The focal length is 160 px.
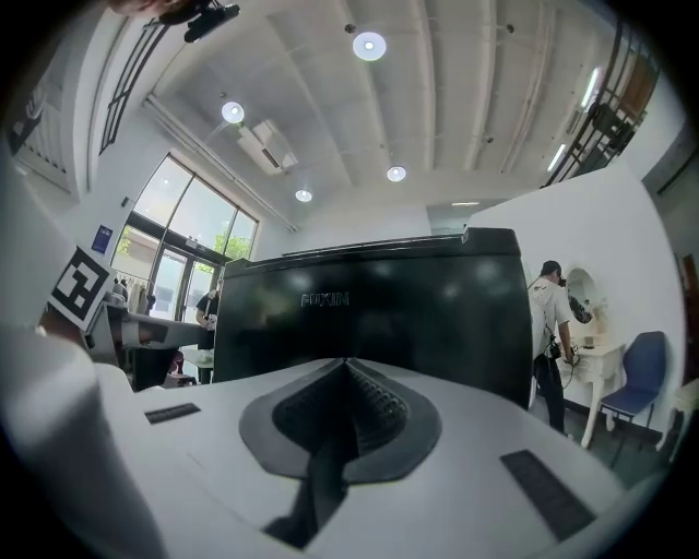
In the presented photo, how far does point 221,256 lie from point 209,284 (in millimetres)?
869

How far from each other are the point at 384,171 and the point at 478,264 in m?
6.193

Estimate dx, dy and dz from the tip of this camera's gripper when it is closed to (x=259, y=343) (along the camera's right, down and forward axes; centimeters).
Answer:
(-8.8, 1.9, 5.3)

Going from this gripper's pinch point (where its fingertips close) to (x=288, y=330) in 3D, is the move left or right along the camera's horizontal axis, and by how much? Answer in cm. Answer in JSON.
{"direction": "left", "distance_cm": 5.1}

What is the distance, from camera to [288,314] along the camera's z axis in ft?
0.516

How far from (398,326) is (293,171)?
20.488 feet

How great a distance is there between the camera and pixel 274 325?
0.522 ft

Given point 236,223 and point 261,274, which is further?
point 236,223

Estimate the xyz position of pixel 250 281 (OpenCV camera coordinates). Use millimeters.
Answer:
(-119, 5, 186)

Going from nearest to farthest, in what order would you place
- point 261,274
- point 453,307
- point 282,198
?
point 453,307
point 261,274
point 282,198

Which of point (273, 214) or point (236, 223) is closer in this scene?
point (236, 223)

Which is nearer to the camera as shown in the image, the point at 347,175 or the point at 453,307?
the point at 453,307

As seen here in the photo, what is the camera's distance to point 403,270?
145mm

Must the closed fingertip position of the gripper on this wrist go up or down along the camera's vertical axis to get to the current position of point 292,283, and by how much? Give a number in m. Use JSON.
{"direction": "up", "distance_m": 0.047}

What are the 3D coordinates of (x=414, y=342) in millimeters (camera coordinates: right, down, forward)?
(59, 57, 134)

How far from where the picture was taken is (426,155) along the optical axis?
427.6 cm

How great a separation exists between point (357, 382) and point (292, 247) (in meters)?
6.603

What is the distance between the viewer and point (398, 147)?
421.2cm

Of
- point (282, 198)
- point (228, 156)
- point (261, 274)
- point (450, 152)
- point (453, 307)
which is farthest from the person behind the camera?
point (282, 198)

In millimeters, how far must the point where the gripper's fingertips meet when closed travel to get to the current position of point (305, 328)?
55

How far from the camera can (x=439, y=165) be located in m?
4.491

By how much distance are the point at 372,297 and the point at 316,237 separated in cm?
605.5

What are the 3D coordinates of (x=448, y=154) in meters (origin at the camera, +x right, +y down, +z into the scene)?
(3.200, -3.905, 4.044)

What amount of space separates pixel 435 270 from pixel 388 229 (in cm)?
532.0

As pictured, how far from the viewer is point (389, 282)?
0.146m

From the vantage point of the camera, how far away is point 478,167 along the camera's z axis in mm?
4068

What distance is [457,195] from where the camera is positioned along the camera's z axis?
14.840ft
